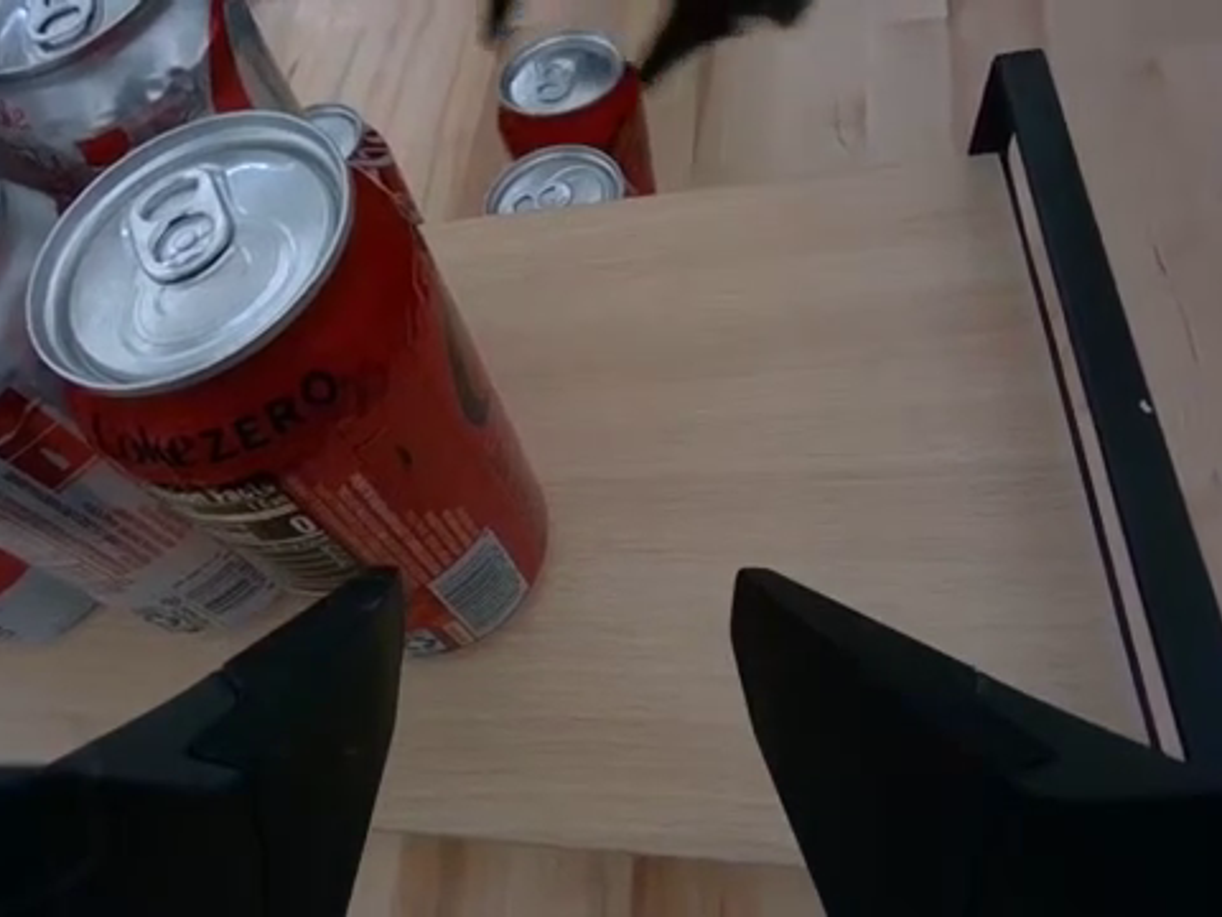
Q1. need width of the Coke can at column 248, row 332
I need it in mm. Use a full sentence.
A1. The estimated width of the Coke can at column 248, row 332 is 55 mm.

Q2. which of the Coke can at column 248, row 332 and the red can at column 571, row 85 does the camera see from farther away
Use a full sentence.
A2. Of the Coke can at column 248, row 332 and the red can at column 571, row 85, the more distant from the viewpoint is the red can.

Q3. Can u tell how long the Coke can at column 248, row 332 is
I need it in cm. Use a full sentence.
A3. In the real world, the longest dimension of the Coke can at column 248, row 332 is about 12.1 cm.

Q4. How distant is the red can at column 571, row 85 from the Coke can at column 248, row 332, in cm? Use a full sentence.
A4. Taking depth into account, the Coke can at column 248, row 332 and the red can at column 571, row 85 are 26.9 cm apart.

